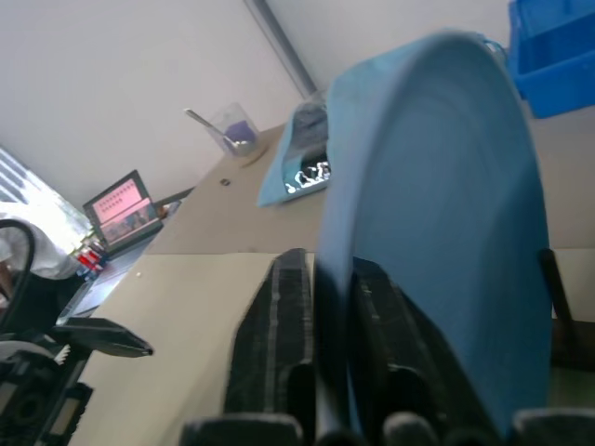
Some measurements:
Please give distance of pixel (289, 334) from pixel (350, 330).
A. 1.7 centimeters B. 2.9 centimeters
A.
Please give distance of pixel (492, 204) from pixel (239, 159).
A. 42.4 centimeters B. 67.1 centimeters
B.
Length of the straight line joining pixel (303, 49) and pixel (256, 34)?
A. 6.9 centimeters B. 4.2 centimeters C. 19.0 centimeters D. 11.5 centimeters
D.
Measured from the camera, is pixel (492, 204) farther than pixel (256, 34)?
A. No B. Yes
A.
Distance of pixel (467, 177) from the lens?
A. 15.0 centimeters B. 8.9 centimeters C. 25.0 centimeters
A.
